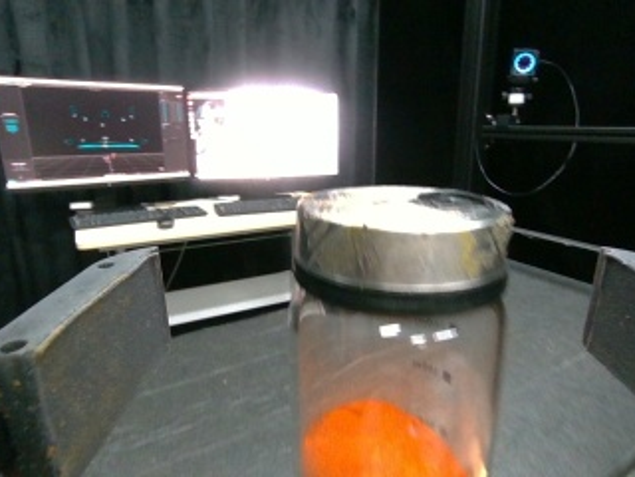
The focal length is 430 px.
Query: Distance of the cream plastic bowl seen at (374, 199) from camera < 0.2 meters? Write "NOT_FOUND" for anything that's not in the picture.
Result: NOT_FOUND
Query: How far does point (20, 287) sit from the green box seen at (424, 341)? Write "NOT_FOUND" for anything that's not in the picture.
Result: NOT_FOUND
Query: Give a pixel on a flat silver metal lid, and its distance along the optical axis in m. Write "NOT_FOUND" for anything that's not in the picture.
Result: (403, 233), 0.08 meters
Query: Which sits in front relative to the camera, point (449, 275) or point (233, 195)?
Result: Point (449, 275).
